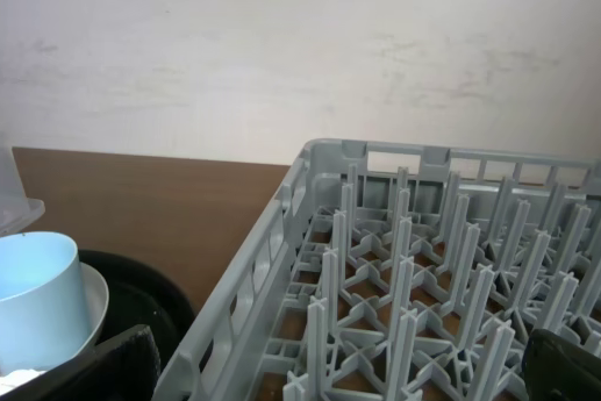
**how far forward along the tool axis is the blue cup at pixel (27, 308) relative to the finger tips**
About 94 millimetres.

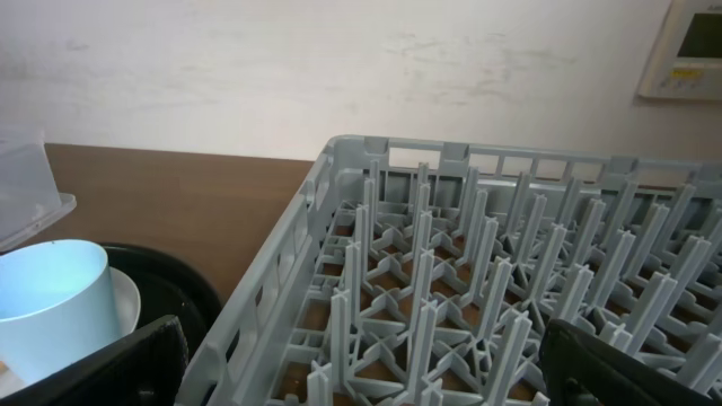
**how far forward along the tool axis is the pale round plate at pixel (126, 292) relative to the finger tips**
About 177 millimetres.

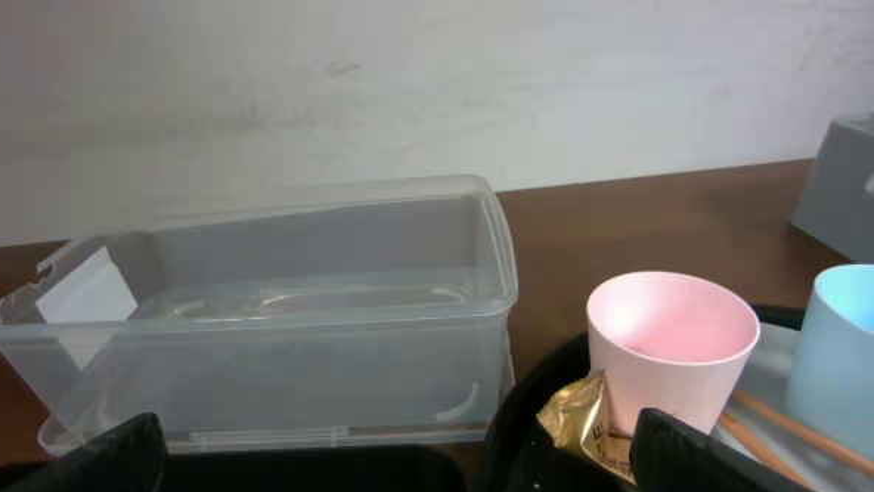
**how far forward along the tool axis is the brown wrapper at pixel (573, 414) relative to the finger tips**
About 112 millimetres.

